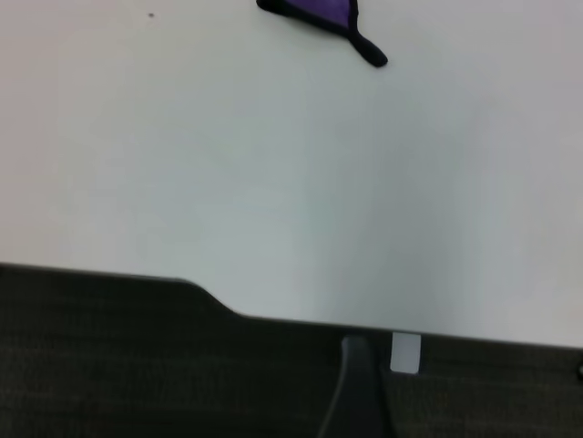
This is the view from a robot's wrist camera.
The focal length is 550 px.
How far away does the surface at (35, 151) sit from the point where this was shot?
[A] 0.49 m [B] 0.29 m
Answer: A
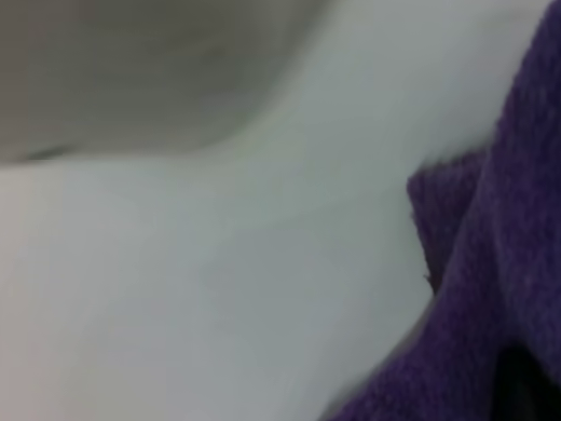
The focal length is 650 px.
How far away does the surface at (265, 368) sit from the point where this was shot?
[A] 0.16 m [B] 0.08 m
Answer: A
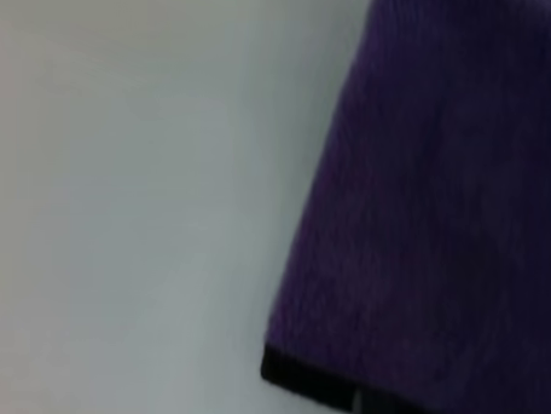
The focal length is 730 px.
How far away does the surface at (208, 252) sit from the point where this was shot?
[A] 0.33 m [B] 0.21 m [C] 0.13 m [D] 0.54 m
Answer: B
